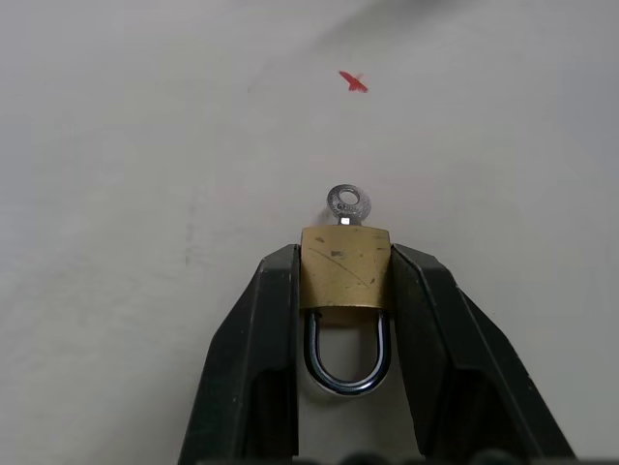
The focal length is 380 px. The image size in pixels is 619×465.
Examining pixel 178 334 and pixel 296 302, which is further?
pixel 178 334

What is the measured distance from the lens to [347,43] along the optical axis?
0.167 meters

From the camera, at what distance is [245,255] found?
0.337ft

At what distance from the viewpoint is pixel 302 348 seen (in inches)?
3.71

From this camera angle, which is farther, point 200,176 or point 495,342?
point 200,176

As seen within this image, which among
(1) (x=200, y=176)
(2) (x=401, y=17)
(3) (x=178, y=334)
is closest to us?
(3) (x=178, y=334)

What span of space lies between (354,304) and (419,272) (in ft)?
0.059

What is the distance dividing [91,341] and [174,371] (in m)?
0.024

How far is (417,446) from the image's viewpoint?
0.239 ft

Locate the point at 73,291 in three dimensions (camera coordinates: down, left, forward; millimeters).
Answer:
(15, 63, 101)

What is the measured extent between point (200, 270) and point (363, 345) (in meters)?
0.047

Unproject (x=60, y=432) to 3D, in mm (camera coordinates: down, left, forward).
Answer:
(43, 54, 82)

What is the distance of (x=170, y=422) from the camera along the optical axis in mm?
82

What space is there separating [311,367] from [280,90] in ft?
0.344

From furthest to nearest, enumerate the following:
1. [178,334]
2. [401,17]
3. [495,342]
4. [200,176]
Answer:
[401,17]
[200,176]
[178,334]
[495,342]

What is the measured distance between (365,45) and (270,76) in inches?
1.87

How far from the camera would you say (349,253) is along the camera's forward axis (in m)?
0.099

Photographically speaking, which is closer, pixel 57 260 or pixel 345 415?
pixel 345 415

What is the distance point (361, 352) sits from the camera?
96 millimetres

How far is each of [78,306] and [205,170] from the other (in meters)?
0.053

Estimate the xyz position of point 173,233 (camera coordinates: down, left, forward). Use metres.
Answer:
(0.000, 0.039, 0.110)

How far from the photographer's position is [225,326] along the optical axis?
70 millimetres

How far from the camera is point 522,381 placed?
0.202ft
